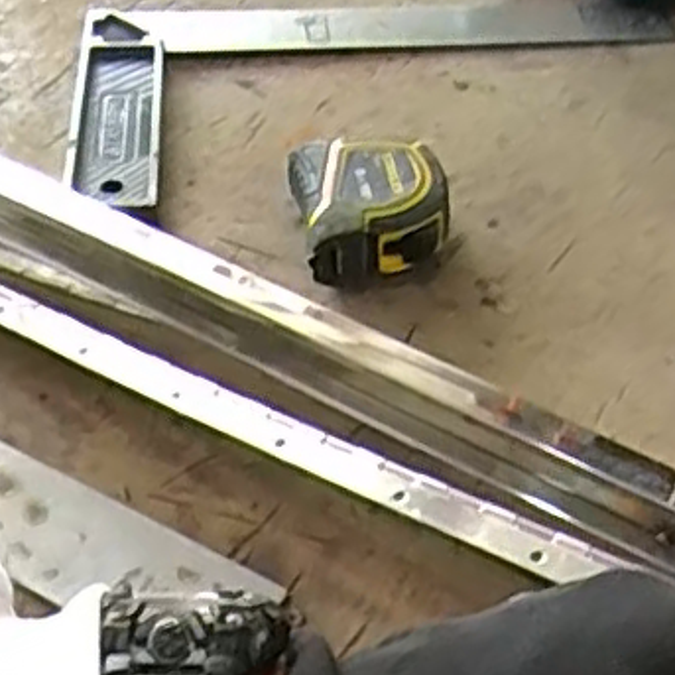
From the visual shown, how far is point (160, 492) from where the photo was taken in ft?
1.393

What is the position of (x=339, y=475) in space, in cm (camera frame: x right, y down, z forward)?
(0.1, 4.7, 38.1)

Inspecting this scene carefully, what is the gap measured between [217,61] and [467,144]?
16.3cm

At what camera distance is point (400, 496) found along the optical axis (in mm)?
366

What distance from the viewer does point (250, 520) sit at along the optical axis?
41.8 cm

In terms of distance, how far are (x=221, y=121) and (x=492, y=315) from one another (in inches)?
8.01

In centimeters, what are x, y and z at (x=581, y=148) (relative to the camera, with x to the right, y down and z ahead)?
(13.1, -10.2, 59.1)

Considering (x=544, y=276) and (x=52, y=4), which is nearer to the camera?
(x=544, y=276)

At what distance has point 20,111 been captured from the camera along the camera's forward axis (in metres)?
0.609

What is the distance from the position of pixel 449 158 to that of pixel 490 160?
22 mm

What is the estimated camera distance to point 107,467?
0.433 meters

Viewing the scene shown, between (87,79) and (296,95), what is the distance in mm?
117

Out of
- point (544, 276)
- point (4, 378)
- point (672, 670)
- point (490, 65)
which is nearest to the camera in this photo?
point (672, 670)

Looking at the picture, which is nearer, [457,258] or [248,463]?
[248,463]

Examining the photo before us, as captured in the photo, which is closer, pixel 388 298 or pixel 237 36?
pixel 388 298

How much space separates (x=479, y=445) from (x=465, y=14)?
40.5 cm

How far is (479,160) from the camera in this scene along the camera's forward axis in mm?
581

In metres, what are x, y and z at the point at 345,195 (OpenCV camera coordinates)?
(0.004, -0.064, 0.498)

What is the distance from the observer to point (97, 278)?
467 millimetres

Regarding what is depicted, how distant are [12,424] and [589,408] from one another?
0.237 meters

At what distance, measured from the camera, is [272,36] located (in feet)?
2.168

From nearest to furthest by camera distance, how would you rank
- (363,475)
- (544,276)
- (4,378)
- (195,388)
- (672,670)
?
(672,670), (363,475), (195,388), (4,378), (544,276)

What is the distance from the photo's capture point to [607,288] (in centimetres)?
50.9
